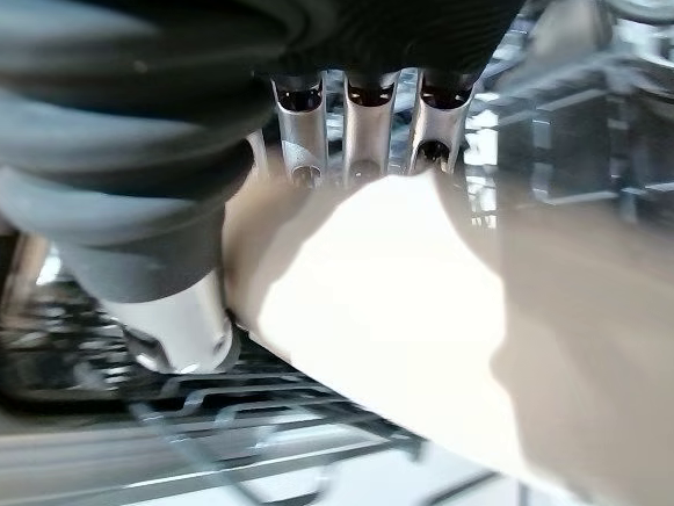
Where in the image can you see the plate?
[427, 318]

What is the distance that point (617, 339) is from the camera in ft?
0.332

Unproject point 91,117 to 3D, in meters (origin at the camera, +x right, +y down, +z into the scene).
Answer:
(-0.034, -0.019, 0.050)

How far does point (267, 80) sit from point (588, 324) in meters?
0.102

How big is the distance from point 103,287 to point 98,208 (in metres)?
0.028

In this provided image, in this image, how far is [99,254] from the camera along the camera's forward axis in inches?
2.79

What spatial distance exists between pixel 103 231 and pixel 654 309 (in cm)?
13.7

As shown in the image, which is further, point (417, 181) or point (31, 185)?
point (417, 181)

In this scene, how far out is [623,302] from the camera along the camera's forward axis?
10.6 centimetres

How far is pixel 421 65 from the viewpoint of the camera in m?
0.076

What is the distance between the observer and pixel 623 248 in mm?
116

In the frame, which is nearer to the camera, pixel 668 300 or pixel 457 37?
pixel 457 37

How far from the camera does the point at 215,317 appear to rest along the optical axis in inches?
4.39

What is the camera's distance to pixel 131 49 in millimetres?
43

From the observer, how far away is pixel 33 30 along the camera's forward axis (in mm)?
39

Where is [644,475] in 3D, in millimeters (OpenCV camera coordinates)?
(74, 54, 90)

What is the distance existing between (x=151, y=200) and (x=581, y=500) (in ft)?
0.398

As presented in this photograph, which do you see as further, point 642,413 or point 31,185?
point 642,413
